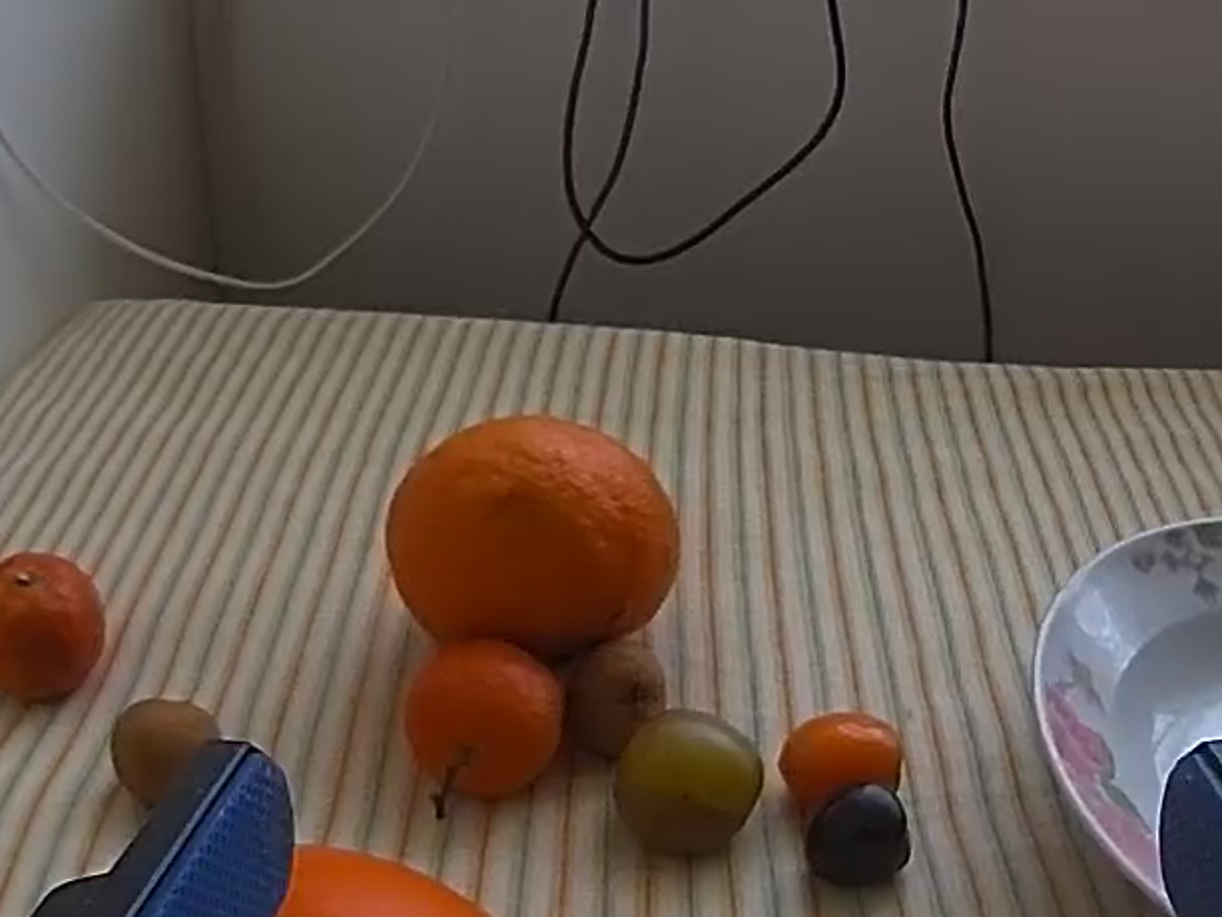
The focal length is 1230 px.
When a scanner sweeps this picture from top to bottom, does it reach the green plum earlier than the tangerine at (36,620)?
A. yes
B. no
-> B. no
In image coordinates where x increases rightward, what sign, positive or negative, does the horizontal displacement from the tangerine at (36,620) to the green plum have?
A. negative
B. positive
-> B. positive
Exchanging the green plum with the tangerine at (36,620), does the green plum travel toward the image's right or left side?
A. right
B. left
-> B. left
